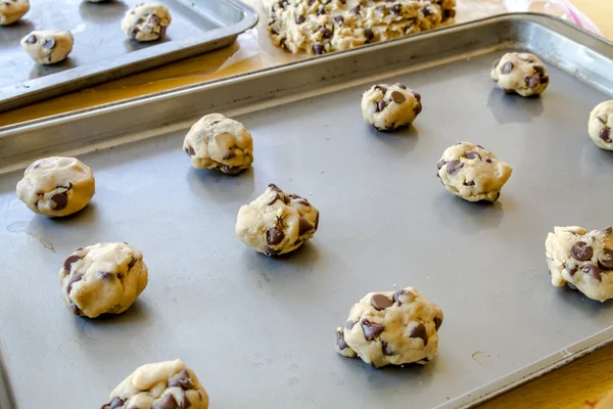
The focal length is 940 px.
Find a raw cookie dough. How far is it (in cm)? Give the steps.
Location: (391, 328)
Edges: (336, 337), (441, 321)
Size in the image = √((441 - 336)² + (337 - 321)²) = 106 px
Actual size ≈ 4.2 cm
Distance from the camera = focal length · actual size / size in the image = 940 · 4.2 / 106 = 37.2 cm
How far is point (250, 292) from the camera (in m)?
0.408
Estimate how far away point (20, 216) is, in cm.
44.0
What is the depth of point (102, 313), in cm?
38.9
